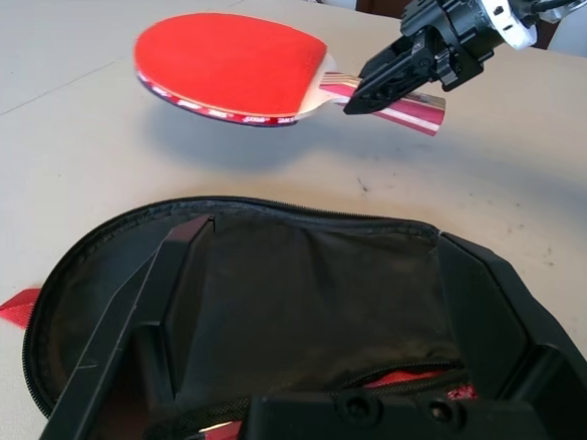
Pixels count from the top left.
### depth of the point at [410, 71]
about 278 mm

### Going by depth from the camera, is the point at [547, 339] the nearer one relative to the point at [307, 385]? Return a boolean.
true

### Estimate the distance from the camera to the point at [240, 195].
about 333 mm

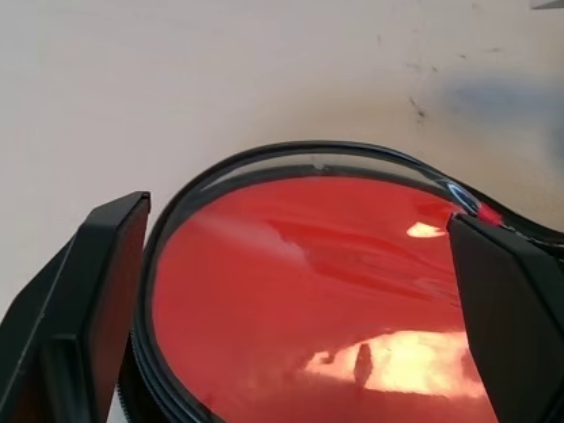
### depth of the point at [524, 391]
about 93 mm

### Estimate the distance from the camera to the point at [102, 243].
about 97 mm

